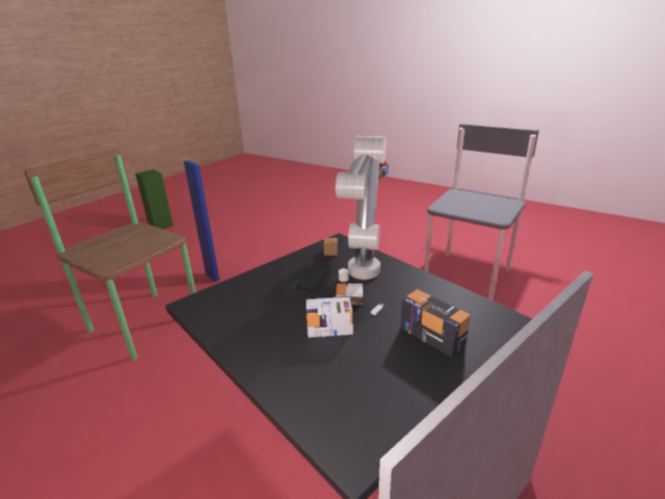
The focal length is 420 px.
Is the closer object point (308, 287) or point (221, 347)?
point (221, 347)

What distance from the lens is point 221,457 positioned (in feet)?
4.85

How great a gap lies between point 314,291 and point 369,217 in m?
0.29

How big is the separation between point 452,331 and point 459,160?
1.68 m

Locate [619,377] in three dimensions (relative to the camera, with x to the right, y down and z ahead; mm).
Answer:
(1215, 543, 1759)

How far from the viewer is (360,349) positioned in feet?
3.50

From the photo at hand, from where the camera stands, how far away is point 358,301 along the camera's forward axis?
4.068 feet

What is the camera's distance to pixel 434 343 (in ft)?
3.48

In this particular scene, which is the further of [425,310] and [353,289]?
[353,289]

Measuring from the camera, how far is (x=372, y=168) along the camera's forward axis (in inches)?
51.26

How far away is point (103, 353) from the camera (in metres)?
1.98

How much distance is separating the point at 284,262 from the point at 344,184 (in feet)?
1.24

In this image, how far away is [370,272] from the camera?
4.448ft

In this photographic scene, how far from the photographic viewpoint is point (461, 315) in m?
1.03

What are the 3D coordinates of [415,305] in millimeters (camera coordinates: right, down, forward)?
(212, 143, 1070)

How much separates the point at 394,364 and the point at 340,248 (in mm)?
629

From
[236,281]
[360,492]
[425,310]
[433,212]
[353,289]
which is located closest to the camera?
[360,492]
